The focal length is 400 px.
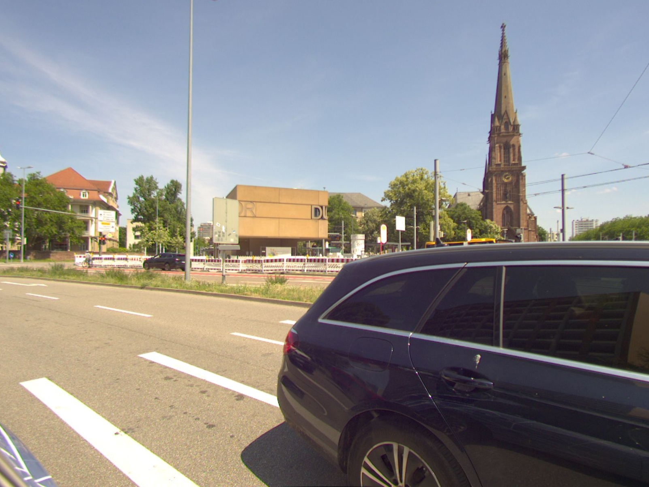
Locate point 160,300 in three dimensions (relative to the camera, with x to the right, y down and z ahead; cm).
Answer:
(-503, 167, 1239)

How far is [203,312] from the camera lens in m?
9.72

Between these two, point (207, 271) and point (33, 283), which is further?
point (207, 271)

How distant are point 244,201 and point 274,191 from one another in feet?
10.1

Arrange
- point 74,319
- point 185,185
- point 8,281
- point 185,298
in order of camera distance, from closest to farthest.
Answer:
point 74,319 → point 185,298 → point 185,185 → point 8,281

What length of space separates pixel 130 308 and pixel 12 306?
12.4ft

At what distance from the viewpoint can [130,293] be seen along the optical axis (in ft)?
48.2

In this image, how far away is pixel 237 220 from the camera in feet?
50.3

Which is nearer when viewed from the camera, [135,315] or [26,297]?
[135,315]

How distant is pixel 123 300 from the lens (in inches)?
485

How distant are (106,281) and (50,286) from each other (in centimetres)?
290

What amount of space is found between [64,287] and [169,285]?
625 cm

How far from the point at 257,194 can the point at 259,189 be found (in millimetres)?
519

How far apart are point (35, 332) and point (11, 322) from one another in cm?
175

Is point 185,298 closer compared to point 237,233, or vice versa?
point 185,298

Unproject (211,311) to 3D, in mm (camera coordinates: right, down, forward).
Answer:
(-2752, 1595, 9787)

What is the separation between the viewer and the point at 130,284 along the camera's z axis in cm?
1665

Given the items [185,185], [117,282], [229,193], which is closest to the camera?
[185,185]

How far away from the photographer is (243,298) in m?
11.7

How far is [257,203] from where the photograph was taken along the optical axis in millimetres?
38265

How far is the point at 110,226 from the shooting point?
45.4 meters

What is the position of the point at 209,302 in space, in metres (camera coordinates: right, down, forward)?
(-3.30, 1.65, 11.60)

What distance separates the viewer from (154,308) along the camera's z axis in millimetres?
10575
